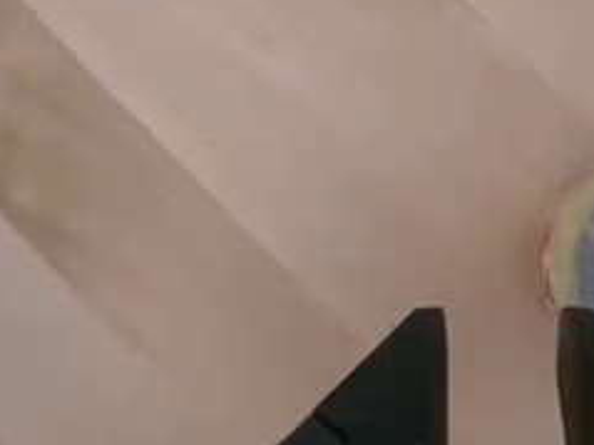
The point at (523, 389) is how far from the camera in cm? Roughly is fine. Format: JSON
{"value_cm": 23}

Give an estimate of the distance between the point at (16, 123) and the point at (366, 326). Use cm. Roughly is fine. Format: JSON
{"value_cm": 12}

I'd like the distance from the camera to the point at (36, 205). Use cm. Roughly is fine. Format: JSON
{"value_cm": 25}

